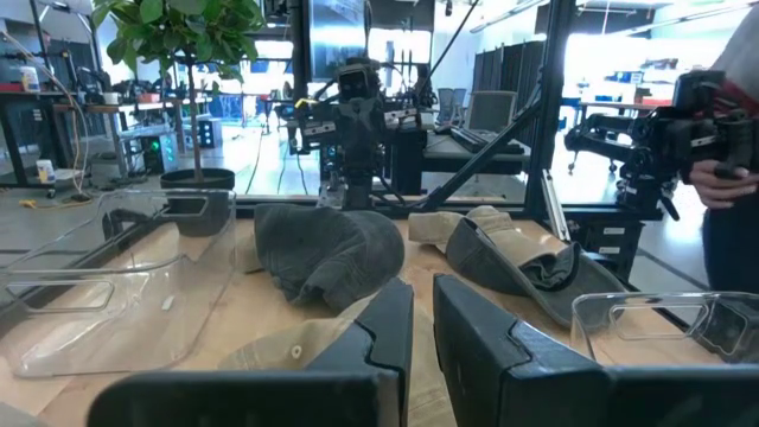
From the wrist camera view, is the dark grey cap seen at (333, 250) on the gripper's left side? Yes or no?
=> Yes.
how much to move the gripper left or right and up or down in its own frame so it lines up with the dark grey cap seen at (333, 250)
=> 6.9 centimeters left, then 13.5 centimeters down.
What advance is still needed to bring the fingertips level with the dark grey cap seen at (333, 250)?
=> About 31.4 centimeters.
